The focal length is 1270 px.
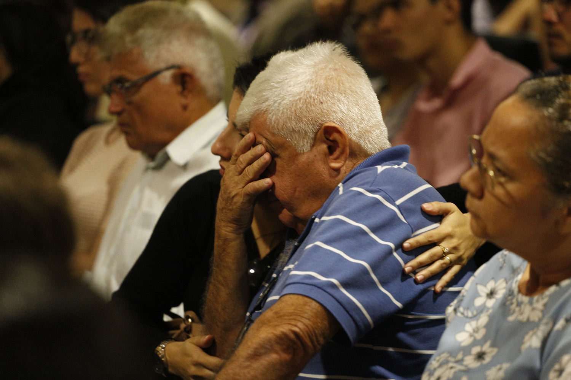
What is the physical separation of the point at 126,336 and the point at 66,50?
5.76 meters

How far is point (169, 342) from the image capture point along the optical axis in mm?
3479

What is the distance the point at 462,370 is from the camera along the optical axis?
234cm

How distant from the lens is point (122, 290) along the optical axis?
13.0 feet

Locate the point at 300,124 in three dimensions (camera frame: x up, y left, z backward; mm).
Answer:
(152, -34, -2928)

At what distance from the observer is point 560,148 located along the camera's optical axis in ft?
6.70

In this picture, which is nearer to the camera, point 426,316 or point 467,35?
point 426,316

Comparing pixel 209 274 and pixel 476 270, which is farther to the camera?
pixel 209 274

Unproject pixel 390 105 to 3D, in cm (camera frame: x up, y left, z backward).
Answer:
(46, -57, -692)

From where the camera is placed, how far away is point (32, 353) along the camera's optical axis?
1847 mm

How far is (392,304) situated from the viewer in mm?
2496

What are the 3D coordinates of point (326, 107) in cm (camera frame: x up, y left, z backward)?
(19, -10, -292)

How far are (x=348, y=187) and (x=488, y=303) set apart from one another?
44cm

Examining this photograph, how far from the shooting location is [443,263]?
2746mm

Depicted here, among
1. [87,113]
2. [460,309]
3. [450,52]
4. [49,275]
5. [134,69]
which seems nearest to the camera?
[49,275]

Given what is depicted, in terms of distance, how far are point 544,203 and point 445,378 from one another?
47 centimetres

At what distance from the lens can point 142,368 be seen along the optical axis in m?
2.01

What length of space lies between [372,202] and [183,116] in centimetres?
240

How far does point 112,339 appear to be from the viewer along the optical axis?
1.96m

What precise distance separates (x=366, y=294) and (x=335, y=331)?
0.09 metres

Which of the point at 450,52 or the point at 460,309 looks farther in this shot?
the point at 450,52

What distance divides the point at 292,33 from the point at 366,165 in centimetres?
380

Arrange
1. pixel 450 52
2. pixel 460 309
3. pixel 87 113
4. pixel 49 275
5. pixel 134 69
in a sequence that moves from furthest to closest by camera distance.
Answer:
pixel 87 113, pixel 450 52, pixel 134 69, pixel 460 309, pixel 49 275
